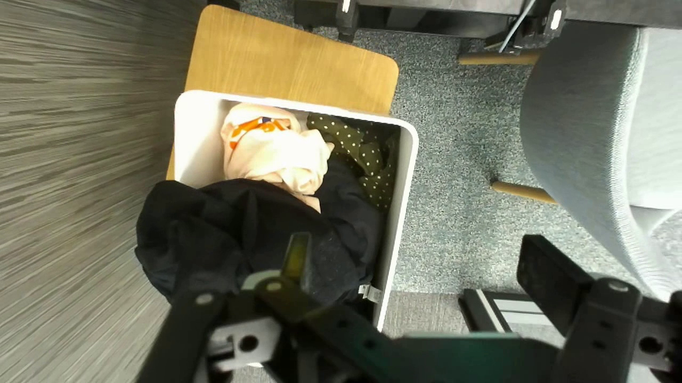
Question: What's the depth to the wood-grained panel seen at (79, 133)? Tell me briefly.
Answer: Roughly 23.2 inches from the viewpoint.

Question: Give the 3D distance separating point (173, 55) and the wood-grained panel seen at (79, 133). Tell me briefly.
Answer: Close to 12.8 inches.

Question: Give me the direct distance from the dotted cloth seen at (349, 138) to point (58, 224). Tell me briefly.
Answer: Best guess: 17.4 inches.

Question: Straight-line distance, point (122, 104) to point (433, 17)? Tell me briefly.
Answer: Best guess: 34.3 inches.

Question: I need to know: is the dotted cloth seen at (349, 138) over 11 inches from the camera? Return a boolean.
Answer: True

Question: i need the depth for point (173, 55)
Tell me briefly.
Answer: Depth: 33.0 inches.

